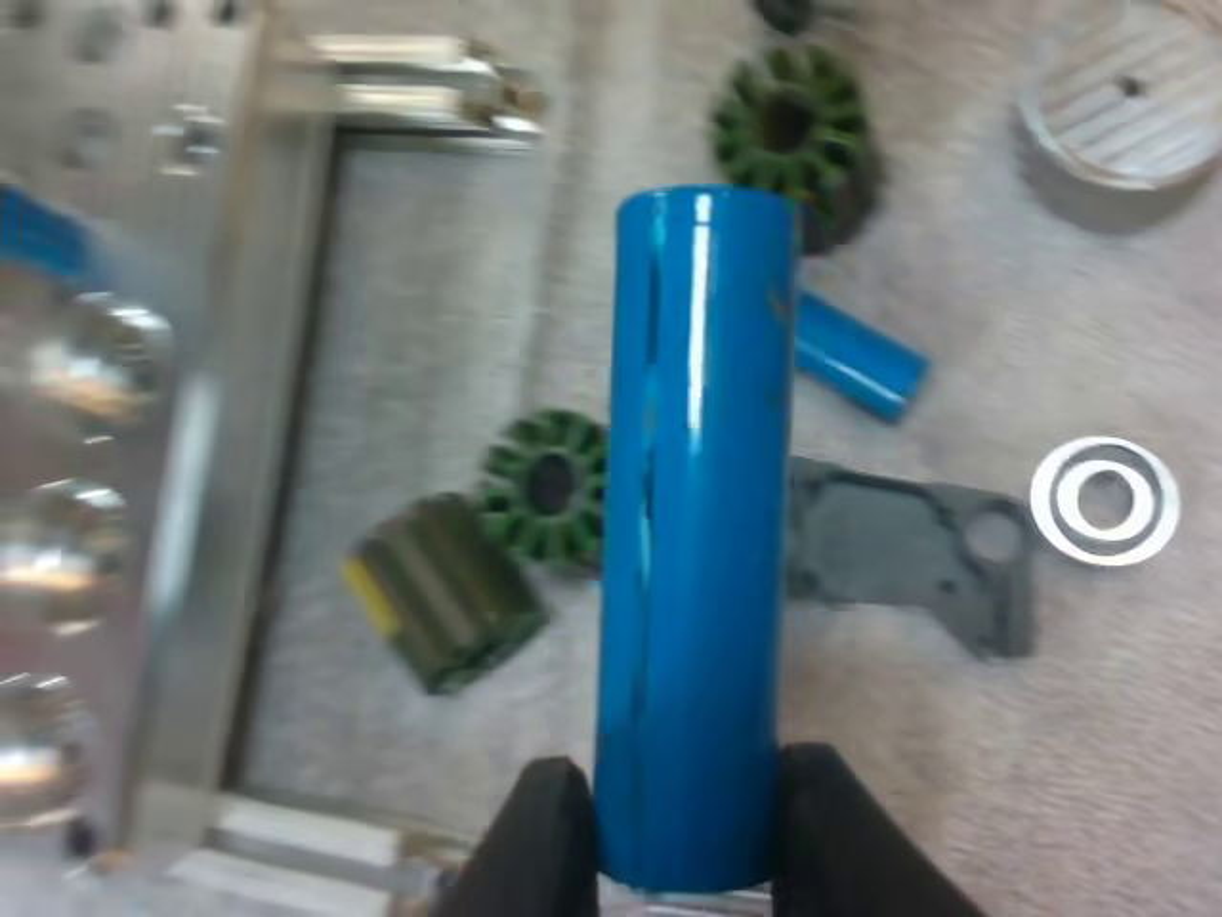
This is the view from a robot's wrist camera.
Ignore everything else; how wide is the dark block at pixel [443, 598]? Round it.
About 4 centimetres, judging by the image.
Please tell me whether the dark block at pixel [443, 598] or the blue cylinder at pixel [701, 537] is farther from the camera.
The dark block, I'd say.
